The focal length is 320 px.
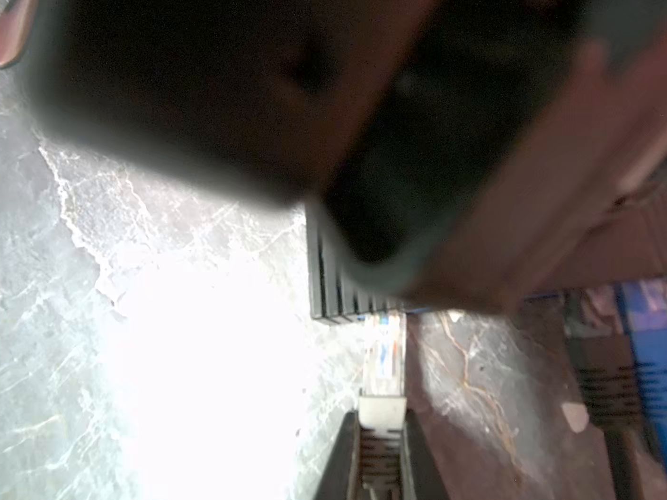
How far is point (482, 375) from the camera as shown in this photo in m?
0.100

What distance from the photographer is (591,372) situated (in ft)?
0.272

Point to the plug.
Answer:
[381,362]

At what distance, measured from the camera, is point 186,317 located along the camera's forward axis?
116 millimetres

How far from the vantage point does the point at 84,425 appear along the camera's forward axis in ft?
0.368

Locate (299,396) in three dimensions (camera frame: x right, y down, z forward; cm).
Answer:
(-1.0, 4.4, 10.6)

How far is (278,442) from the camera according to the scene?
0.104 meters

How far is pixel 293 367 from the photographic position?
0.108m

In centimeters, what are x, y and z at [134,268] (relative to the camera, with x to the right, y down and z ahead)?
(-6.8, 0.6, 12.2)

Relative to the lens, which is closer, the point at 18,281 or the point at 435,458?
the point at 435,458

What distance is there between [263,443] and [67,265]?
0.295 feet

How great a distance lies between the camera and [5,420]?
4.55 inches

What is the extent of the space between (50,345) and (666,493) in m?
0.201

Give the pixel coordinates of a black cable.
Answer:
(609, 391)

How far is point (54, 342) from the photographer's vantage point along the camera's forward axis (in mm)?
120

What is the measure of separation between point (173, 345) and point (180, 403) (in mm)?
17

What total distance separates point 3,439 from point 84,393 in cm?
2.5

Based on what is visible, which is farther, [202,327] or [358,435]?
[202,327]
